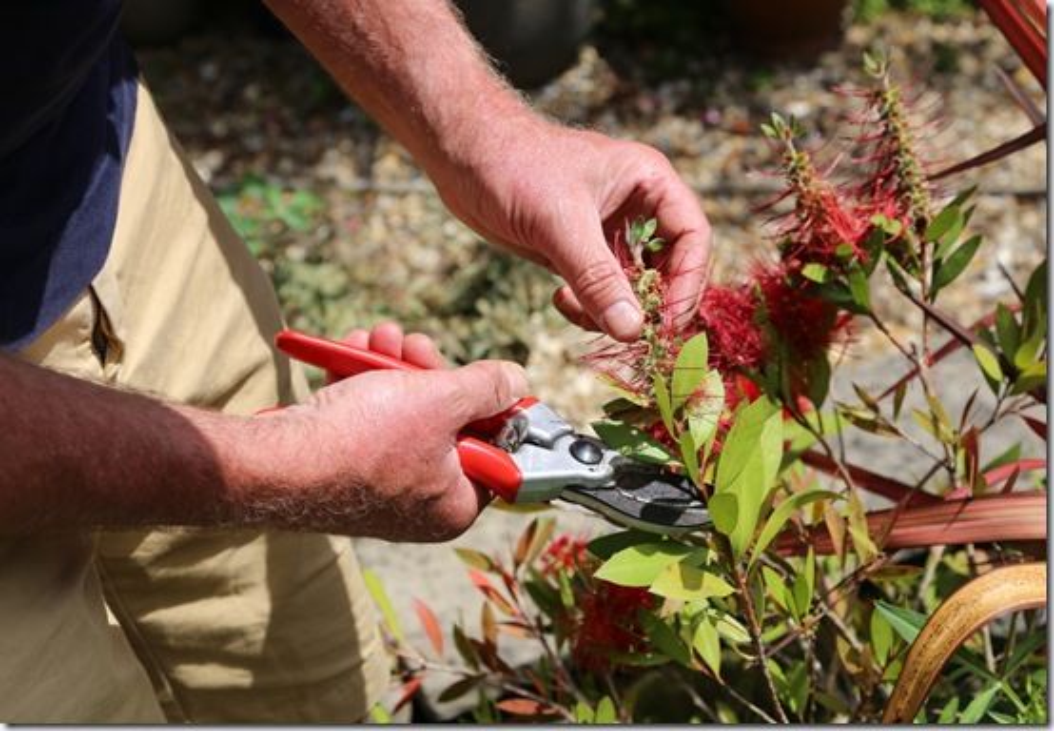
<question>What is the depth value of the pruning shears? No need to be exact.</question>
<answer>About 98 cm from the camera.</answer>
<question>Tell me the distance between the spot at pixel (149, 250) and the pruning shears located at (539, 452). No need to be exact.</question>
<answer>Around 25 cm, point to point.</answer>
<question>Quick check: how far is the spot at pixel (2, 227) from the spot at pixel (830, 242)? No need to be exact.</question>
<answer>Around 37 cm, point to point.</answer>
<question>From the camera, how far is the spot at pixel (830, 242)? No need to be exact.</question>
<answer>99 cm from the camera.</answer>
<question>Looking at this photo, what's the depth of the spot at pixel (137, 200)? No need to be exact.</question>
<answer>I'd estimate 110 cm.</answer>
